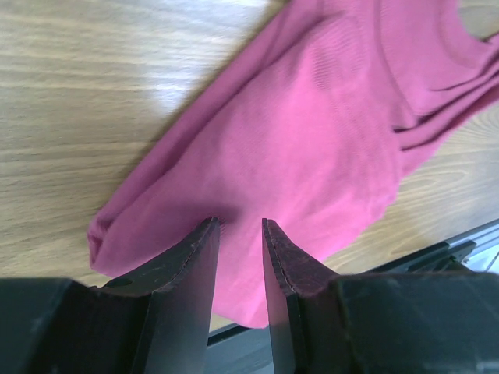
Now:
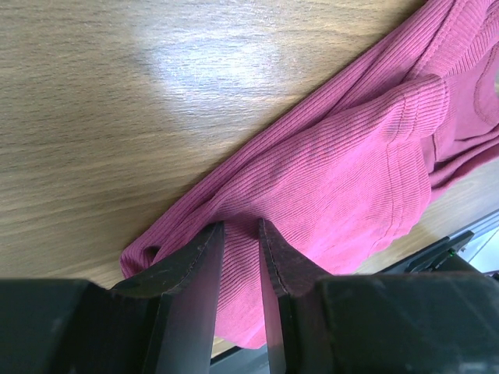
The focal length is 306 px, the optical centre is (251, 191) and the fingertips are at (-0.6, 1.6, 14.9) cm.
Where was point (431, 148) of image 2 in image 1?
[399, 99]
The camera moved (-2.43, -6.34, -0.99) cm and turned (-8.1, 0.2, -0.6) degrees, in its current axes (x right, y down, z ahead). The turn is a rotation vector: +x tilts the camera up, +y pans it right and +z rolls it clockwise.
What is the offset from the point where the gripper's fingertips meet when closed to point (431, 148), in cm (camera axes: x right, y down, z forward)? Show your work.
Match in image 1: (399, 99)
Lens distortion: small
Without the rotation = (399, 99) rotated by (8.1, -0.2, 0.6) degrees = (407, 51)
Shift in y = 51 - 148 = -97 px
Pixels from centre = 51 - 191 = -140 px
Depth = (focal length * move down - pixels from centre * move ahead) / shift = (306 * (-6.34) - (-140) * (-0.99)) / (-97) = (-1940.04 - 138.6) / (-97) = -2078.64 / (-97) = 21.4 cm
Right of the camera = (x - centre x) * depth / focal length = (431 - 251) * 21.4 / 306 = 12.6 cm
Down from the camera = (y - centre y) * depth / focal length = (148 - 191) * 21.4 / 306 = -3.0 cm
From the fingertips = (right, down, depth) - fingertips = (12.6, -3.0, 21.4) - (-0.6, 1.6, 14.9) = (13.2, -4.6, 6.5) cm
Would the fingertips close on that exact spot? no
